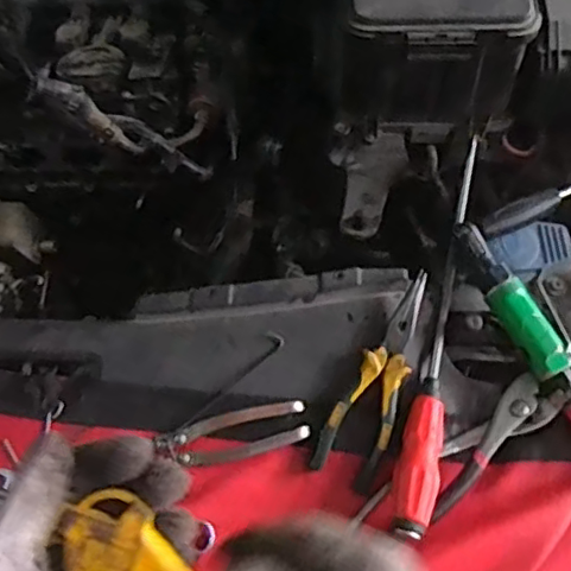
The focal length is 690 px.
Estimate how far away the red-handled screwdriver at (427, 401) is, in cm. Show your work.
Edge pixels: (469, 145), (425, 533)
Actual span parallel to the image plane ≈ 34.9 cm
Apparent span = √((469 − 425)² + (533 − 145)²) = 390 px
Depth = focal length × actual span / apparent span = 690 × 34.9 / 390 = 61.7 cm
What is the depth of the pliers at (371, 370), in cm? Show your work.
Edge pixels: (422, 271), (318, 470)
Actual span parallel to the image plane ≈ 19.2 cm
Apparent span = √((422 − 318)² + (470 − 271)²) = 225 px
Depth = focal length × actual span / apparent span = 690 × 19.2 / 225 = 58.9 cm
